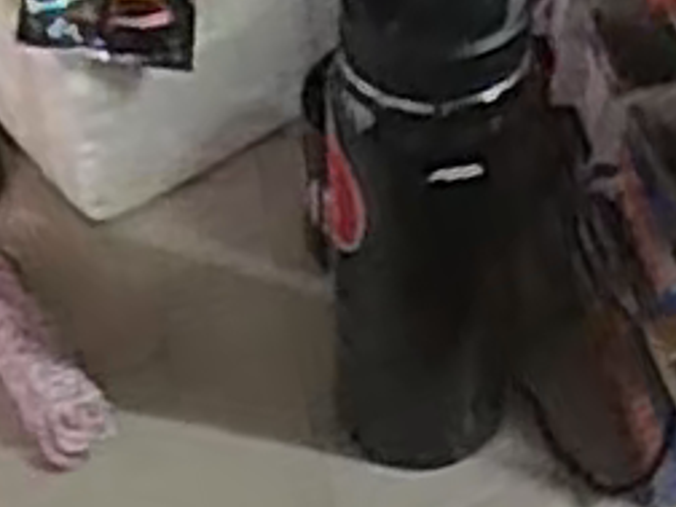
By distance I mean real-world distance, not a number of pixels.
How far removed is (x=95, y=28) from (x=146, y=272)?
137 millimetres

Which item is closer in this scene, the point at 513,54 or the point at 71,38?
the point at 513,54

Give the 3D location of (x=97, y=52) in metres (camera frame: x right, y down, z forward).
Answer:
(-0.109, -0.092, 0.761)

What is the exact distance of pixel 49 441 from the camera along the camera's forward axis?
0.754m

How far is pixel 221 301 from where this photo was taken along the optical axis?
83.6cm

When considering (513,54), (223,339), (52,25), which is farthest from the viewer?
(223,339)

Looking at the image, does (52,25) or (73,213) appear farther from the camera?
(73,213)

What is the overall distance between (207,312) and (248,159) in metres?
0.087

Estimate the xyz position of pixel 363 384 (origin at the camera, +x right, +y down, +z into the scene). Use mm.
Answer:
(13, 65, 821)

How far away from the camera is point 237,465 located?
76.7 centimetres

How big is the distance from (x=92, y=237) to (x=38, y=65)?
104mm

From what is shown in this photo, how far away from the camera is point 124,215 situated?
2.807ft

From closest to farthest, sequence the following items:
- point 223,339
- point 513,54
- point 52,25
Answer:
point 513,54
point 52,25
point 223,339

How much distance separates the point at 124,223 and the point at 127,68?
11.4 centimetres

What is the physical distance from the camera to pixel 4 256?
833mm

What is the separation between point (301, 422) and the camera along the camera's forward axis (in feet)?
2.737

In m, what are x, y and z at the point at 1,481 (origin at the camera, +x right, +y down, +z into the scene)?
(-0.152, 0.103, 0.765)

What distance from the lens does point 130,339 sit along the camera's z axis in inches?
33.02

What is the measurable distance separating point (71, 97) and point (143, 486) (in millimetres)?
189

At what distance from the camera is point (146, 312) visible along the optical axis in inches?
33.06

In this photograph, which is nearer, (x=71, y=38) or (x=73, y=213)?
(x=71, y=38)

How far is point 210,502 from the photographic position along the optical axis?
76.0 centimetres

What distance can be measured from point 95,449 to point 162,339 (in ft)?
0.302
